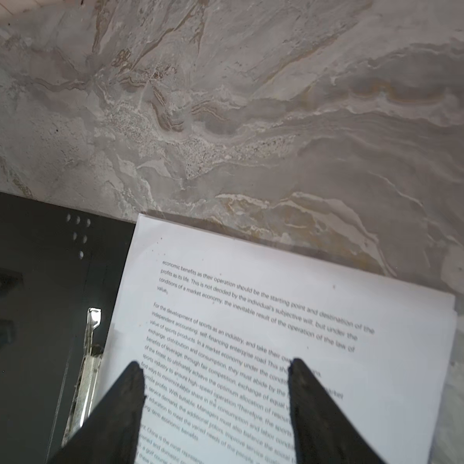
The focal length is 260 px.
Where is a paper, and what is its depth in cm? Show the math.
Location: (228, 306)
Edge pixels: (109, 331), (437, 412)
Span in pixels = sqrt((437 - 109)^2 + (412 - 331)^2) = 338 px
Real span ≈ 22.2 cm
Depth = focal length * real span / span in pixels = 260 * 22.2 / 338 = 17.1 cm
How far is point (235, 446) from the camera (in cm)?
16.8
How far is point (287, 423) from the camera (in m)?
0.158
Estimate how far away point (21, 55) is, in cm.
34.3
